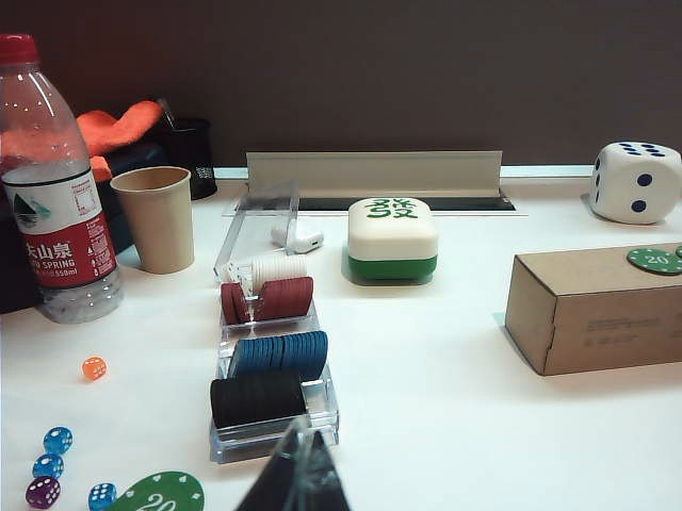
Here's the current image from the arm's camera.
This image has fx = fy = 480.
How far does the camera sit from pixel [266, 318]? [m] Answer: 0.389 m
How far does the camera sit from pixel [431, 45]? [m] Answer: 0.654 m
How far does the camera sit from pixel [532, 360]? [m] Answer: 0.357 m
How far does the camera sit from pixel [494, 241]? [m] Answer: 0.551 m
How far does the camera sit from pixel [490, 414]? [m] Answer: 0.318 m
